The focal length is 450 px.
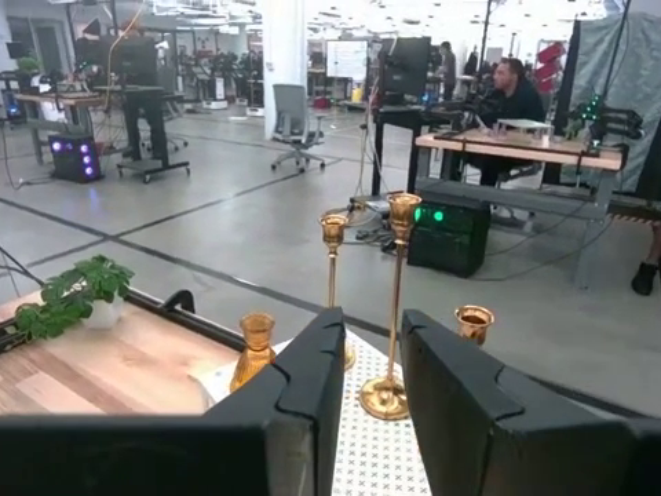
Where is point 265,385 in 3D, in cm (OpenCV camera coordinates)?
(-1.0, 2.1, 6.7)

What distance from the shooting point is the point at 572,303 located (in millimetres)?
2575

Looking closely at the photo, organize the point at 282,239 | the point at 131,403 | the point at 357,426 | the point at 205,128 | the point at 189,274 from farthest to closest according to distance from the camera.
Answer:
the point at 205,128 → the point at 282,239 → the point at 189,274 → the point at 131,403 → the point at 357,426

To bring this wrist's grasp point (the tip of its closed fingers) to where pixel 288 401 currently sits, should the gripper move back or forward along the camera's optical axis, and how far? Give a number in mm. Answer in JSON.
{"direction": "back", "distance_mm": 47}

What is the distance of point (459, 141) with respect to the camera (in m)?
2.65

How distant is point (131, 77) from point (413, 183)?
10.430 feet

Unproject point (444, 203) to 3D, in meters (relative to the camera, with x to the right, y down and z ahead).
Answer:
(0.711, -0.281, 2.796)

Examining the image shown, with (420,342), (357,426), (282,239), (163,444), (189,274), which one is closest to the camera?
(163,444)

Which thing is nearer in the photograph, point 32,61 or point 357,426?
point 357,426

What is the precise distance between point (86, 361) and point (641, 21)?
13.857 feet

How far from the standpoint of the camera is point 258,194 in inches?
168.96

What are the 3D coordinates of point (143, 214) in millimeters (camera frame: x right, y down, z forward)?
(-1567, -283, 3724)

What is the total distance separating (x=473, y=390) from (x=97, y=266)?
0.89 meters

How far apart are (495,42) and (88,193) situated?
3.91m

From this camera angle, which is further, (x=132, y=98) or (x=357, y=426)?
(x=132, y=98)

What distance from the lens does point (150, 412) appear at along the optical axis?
0.66 meters

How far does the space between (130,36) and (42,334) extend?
14.785 ft

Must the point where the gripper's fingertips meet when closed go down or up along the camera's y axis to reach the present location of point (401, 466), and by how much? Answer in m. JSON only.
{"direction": "down", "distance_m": 0.192}

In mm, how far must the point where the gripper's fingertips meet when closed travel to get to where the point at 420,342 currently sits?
24

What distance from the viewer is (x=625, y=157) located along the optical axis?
2610 mm

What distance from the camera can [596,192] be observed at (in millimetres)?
2661

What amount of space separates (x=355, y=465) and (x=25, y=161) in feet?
19.06

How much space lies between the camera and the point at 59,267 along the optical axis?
9.166 ft

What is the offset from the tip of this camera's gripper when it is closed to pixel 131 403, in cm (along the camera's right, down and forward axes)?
(-31.5, 21.8, 56.7)

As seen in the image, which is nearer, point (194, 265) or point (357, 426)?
point (357, 426)

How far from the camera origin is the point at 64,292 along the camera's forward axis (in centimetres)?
79.7

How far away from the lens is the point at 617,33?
11.121 feet
